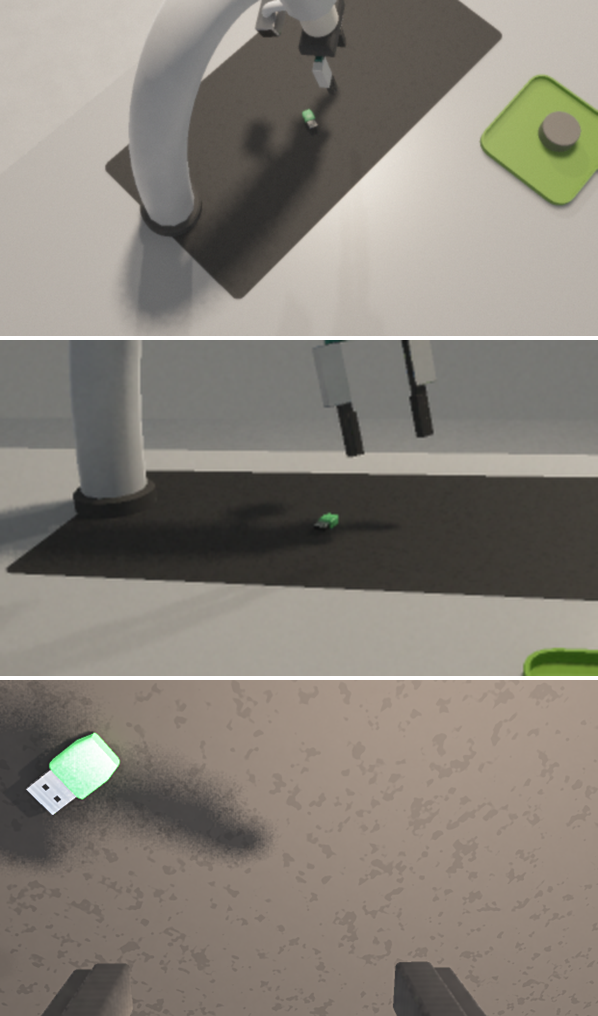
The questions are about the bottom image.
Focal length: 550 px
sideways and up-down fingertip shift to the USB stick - Left: 6 cm, then up: 5 cm
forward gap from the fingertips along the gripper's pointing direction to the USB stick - 6 cm
